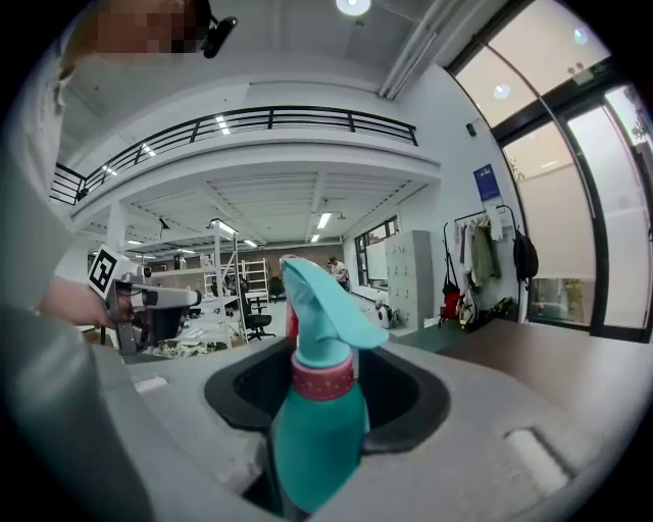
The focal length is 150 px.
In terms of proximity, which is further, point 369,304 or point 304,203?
point 369,304

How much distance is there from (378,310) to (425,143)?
12.608 feet

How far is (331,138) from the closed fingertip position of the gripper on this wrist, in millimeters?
2206

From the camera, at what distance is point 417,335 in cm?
172.8

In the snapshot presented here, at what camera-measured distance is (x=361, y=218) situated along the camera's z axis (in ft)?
16.027

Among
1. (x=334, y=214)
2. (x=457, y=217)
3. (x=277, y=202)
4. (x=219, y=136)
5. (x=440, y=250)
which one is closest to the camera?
(x=219, y=136)

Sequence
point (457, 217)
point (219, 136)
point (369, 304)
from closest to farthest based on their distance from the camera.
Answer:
point (219, 136)
point (457, 217)
point (369, 304)

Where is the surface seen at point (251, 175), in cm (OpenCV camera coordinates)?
(-119.7, -133.9, 210.8)

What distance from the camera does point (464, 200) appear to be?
5.606 ft

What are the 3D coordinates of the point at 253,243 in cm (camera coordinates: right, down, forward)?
(-252.3, -60.3, 494.7)

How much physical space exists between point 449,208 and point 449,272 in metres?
1.012

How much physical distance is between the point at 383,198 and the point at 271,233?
3.558 meters

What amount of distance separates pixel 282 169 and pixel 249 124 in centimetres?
104.9

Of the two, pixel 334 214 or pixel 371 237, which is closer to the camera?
pixel 334 214

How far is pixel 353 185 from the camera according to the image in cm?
279.1

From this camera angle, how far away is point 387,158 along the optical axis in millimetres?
1856

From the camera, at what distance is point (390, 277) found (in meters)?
3.143

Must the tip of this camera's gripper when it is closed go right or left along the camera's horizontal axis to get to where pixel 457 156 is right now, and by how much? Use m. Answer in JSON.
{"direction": "right", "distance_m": 1.949}

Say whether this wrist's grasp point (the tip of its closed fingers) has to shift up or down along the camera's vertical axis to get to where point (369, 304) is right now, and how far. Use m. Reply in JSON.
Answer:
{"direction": "down", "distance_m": 1.298}

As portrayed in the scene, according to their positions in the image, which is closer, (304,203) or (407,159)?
(407,159)

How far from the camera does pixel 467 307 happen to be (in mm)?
1479

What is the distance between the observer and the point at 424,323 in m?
2.247

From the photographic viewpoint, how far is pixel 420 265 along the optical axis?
243.0 cm

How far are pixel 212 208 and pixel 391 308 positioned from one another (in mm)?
4469

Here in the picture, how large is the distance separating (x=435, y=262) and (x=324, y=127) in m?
2.883

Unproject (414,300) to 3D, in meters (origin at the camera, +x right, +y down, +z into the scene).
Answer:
(1.529, 0.694, 2.463)

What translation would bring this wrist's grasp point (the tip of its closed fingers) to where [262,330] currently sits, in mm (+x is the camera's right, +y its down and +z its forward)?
(-1330, 1392, 2782)
